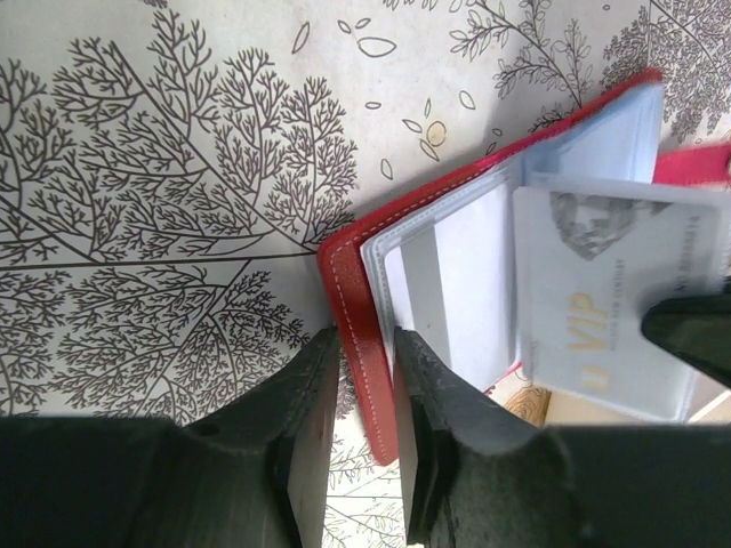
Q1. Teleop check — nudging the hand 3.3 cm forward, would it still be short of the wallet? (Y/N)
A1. Y

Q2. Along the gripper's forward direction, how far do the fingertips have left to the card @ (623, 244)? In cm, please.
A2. 1.9

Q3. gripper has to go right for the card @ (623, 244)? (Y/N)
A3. Y

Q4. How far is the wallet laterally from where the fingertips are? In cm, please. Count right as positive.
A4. 8.4

